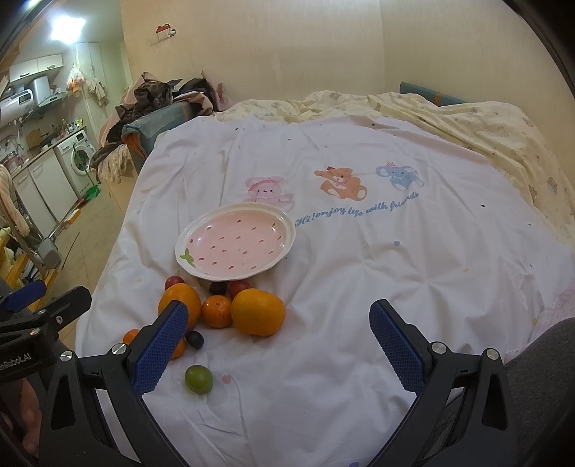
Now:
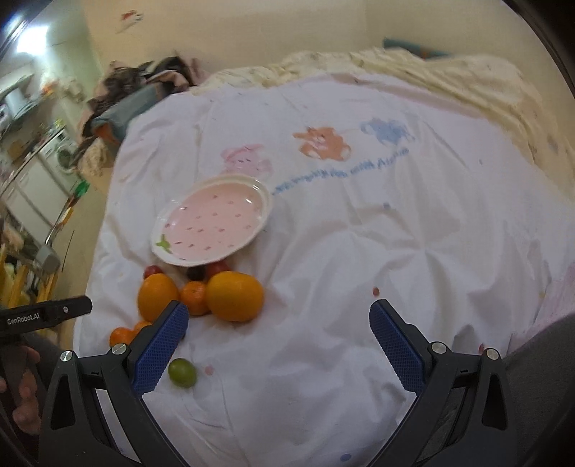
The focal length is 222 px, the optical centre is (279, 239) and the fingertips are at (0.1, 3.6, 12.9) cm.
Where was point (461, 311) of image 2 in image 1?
[459, 333]
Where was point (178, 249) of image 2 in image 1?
[201, 264]
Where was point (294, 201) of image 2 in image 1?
[314, 234]
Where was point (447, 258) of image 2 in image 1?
[448, 290]
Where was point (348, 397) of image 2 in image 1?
[357, 409]
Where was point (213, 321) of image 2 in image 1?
[234, 333]
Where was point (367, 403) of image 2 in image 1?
[375, 414]
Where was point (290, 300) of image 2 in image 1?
[308, 321]
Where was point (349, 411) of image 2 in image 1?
[358, 421]
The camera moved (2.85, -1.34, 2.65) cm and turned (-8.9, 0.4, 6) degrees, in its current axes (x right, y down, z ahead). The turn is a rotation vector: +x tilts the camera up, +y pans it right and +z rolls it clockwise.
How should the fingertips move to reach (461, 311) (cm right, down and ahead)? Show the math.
In image 1: (459, 333)
Lens distortion: too large to triangulate
Depth: about 16.8 cm
Right of the camera: about 19.5 cm
Down from the camera: about 7.7 cm
From the fingertips = (right, down, depth) - fingertips = (19.5, 7.7, 16.8) - (0.1, 3.6, 12.9) = (19.4, 4.1, 3.9) cm
If I closed now, would that point be between the fingertips? no
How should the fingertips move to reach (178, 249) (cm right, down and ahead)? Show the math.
In image 1: (201, 264)
Lens distortion: too large to triangulate
Depth: about 31.0 cm
Right of the camera: about -15.2 cm
Down from the camera: about 1.5 cm
From the fingertips = (right, down, depth) - fingertips = (-15.2, 1.5, 31.0) - (0.1, 3.6, 12.9) = (-15.3, -2.1, 18.1) cm
If I closed now, would that point be between the fingertips? no
